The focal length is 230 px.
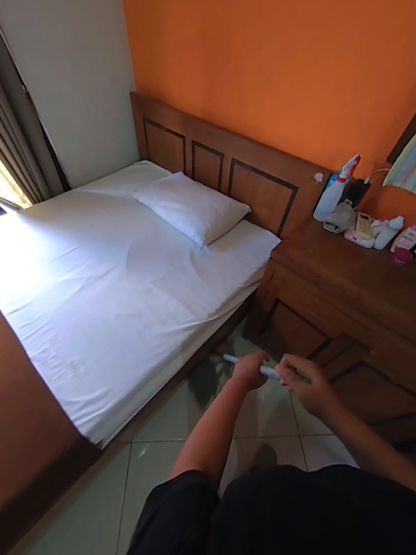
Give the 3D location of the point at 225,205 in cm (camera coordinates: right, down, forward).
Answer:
(8.9, -36.7, 119.3)

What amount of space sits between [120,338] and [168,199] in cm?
74.1

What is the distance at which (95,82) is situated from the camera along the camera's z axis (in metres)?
1.279

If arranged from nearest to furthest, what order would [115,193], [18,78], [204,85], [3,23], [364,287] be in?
[364,287]
[3,23]
[18,78]
[204,85]
[115,193]

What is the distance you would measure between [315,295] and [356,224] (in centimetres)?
34.6

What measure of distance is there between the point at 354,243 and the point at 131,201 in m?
1.173

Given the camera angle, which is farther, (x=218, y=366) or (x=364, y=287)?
(x=218, y=366)

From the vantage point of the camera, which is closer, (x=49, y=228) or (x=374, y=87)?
(x=374, y=87)

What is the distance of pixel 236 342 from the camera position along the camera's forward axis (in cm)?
136.1

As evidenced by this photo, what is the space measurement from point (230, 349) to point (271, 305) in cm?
46.2

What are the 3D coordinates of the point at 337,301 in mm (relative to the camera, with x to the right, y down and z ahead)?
(435, 81, 787)

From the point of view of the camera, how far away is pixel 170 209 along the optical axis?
1211 mm

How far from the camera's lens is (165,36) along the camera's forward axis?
1.221 meters

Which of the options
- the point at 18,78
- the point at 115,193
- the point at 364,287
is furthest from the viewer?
the point at 115,193

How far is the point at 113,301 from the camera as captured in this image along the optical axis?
94.8 centimetres

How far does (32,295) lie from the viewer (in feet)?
3.081

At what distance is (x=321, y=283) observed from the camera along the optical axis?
0.785 m

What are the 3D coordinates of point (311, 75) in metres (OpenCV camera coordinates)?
(0.435, -0.852, 0.990)

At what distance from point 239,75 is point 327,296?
1.154m

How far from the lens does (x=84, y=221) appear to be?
1.292m

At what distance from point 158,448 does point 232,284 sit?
0.840 meters

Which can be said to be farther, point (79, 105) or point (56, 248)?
point (79, 105)

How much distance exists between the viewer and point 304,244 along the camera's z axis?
84.4 cm
